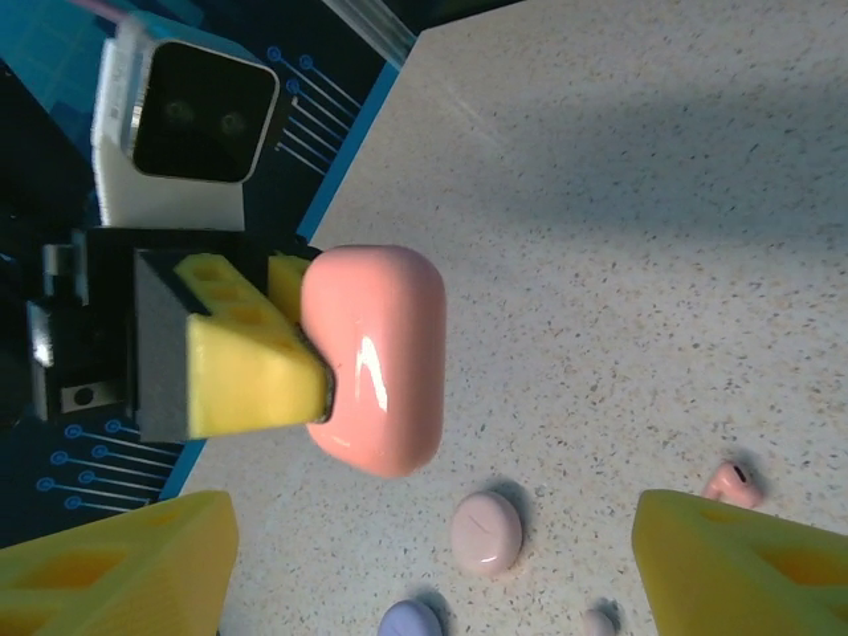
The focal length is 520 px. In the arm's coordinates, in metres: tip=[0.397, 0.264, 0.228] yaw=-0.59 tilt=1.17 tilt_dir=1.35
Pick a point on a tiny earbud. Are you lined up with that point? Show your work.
Tiny earbud: pixel (732, 484)
Spot straight below the gripper: (748, 597)
Error right in the image ≈ 0.011 m, ignoring height (the point only appears left of the landing spot because of the viewpoint)
Error up in the image ≈ 0.045 m
Image right, in the arm's axes = (cos(yaw), sin(yaw)) = (cos(-0.59), sin(-0.59)) = (0.831, -0.556)
Image up, in the arm's axes = (-sin(yaw), cos(yaw)) = (0.556, 0.831)
Move = error right · image right + error up · image up = 0.011 · (0.831, -0.556) + 0.045 · (0.556, 0.831) = (0.034, 0.031) m
Goal = tip + move = (0.397, 0.264) + (0.034, 0.031) = (0.431, 0.295) m
Length of the move = √(0.034² + 0.031²) = 0.046 m
Lined up (within 0.02 m)? 0.046 ≥ 0.02, so no
